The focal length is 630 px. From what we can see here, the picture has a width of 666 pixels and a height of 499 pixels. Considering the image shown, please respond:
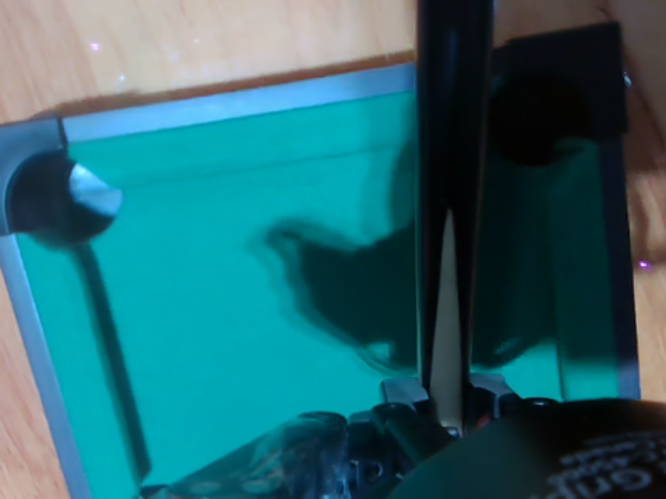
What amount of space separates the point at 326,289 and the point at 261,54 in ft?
0.37

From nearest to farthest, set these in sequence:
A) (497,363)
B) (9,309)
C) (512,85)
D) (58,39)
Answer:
1. (512,85)
2. (497,363)
3. (58,39)
4. (9,309)

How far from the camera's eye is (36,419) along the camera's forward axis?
32.4cm

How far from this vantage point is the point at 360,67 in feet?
0.95

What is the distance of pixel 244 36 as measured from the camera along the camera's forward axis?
0.936ft

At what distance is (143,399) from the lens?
260 mm

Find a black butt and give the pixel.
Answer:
(453,165)

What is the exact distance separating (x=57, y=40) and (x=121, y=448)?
18.1 centimetres

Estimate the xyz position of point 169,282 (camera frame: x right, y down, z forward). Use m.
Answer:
(-0.065, 0.013, 0.251)

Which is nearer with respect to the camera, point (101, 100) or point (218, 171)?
point (218, 171)

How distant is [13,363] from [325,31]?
0.735ft

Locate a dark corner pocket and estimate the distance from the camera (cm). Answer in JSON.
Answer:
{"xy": [57, 201], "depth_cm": 23.8}

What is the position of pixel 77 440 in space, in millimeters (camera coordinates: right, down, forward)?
(-100, 75, 246)

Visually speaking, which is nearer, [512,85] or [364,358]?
[512,85]

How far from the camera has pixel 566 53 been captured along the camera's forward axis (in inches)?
8.53

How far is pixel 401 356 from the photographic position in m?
0.26

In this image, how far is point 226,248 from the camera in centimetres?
24.9

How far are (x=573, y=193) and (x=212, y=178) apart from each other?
13.5 cm

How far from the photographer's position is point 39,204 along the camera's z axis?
233 mm
